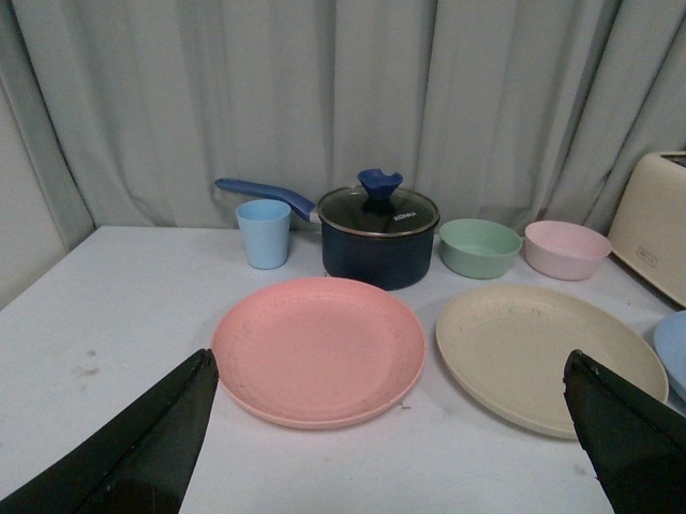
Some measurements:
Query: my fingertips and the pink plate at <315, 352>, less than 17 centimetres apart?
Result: no
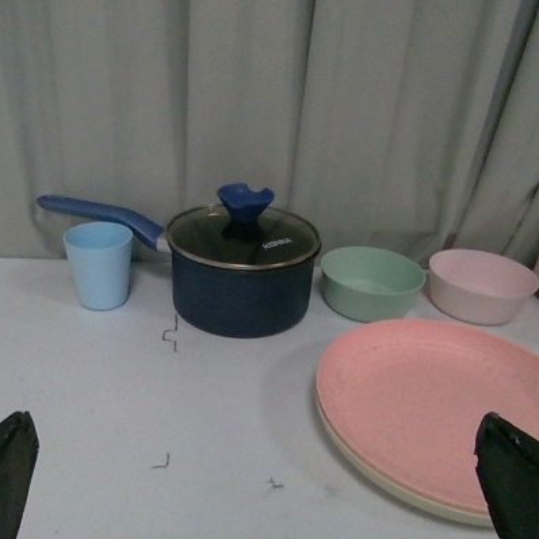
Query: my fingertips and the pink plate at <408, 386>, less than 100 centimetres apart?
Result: yes
